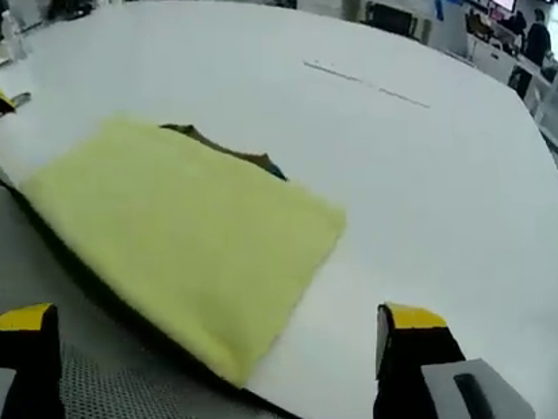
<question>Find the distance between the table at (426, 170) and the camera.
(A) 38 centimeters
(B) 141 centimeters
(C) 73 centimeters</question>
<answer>A</answer>
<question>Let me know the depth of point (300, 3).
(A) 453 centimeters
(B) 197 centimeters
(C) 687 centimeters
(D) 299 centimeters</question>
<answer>B</answer>
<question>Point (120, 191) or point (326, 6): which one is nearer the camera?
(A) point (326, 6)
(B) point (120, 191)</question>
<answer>B</answer>
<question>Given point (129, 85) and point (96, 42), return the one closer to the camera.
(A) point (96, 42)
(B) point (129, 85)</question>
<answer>B</answer>
